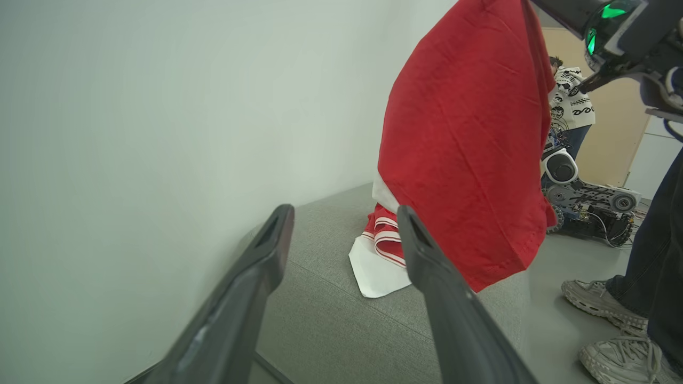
> Tell me if the spot at x=409, y=177 is nearer to the camera than 13 centimetres. Answer yes or no.
No.
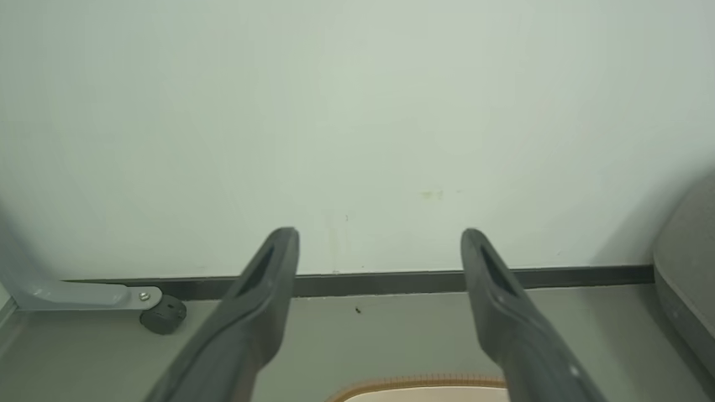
> Tell me if the spot at x=159, y=338 is nearer to the camera than 30 centimetres. Answer yes or no.
No.
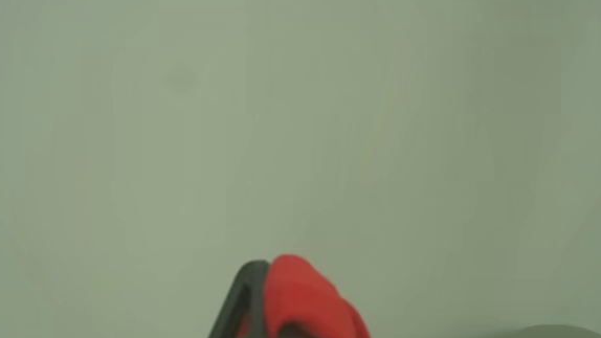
> Tell me if the spot at x=510, y=105 is nearer to the camera than 80 centimetres. Answer yes or no.
Yes.
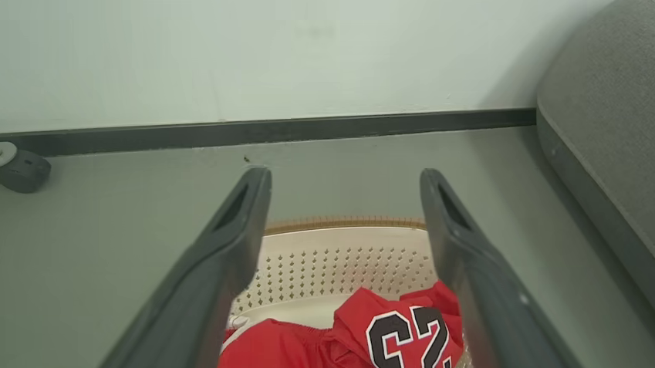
> Tell me if the spot at x=387, y=190 is nearer to the camera than 89 centimetres. Answer yes or no.
Yes.
